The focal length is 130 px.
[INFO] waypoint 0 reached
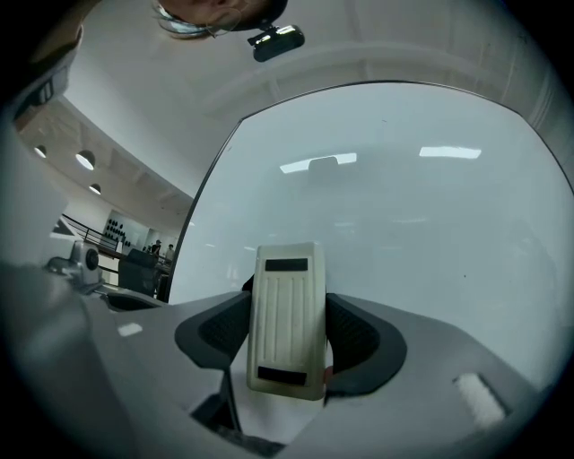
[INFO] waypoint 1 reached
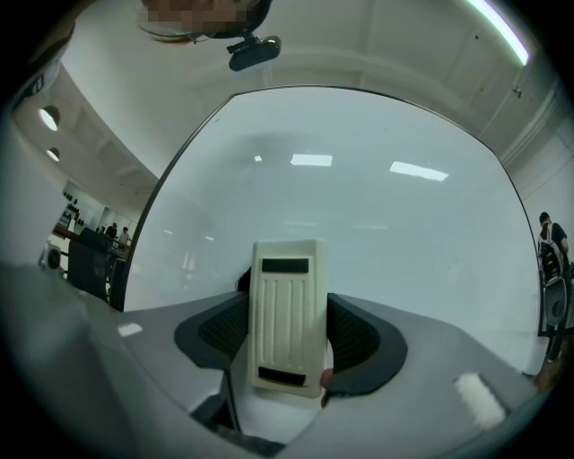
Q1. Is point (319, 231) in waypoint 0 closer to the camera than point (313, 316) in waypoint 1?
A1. no

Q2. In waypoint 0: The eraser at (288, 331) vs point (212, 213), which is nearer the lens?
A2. eraser at (288, 331)

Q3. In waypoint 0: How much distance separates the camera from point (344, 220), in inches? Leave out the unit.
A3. 6.2

